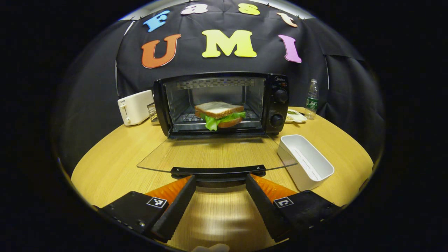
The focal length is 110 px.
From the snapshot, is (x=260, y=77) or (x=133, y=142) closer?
(x=260, y=77)

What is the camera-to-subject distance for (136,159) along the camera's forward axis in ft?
0.748

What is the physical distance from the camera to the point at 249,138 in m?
0.323

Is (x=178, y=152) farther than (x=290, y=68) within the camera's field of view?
No

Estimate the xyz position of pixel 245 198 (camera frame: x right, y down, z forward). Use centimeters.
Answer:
(3.7, 13.0, 14.9)

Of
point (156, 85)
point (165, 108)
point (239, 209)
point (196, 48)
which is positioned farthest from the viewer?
point (196, 48)

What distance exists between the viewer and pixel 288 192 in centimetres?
8.2

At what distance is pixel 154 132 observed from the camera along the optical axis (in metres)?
0.370

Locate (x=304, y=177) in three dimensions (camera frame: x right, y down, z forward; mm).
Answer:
(136, 92, 133)

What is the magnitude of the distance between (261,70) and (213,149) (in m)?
0.636

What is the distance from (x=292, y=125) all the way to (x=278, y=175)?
286 mm

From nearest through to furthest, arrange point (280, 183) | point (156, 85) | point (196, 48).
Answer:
1. point (280, 183)
2. point (156, 85)
3. point (196, 48)

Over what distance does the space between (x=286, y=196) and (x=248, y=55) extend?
78.1 centimetres

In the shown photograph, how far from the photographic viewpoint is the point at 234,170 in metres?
0.150

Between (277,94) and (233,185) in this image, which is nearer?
(233,185)

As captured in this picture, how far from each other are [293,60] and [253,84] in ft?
2.093

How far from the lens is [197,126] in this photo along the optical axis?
31.2 cm

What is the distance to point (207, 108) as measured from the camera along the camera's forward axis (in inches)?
11.62

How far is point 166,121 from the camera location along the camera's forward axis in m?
0.284

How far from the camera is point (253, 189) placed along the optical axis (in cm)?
11.0

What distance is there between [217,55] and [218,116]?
569 mm

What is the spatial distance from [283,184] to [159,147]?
331mm

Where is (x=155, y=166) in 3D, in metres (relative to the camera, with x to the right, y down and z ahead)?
(-0.160, 0.099, 0.219)
